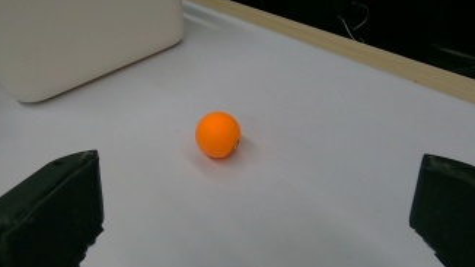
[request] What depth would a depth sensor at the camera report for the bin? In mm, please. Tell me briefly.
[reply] Looks like 336 mm.
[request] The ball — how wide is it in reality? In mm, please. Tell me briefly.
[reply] 38 mm or so.
